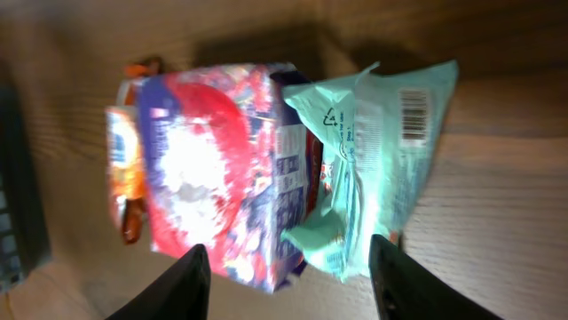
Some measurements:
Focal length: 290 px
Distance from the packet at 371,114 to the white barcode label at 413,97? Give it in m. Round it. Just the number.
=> 0.02
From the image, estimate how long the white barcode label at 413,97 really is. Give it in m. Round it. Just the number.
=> 0.03
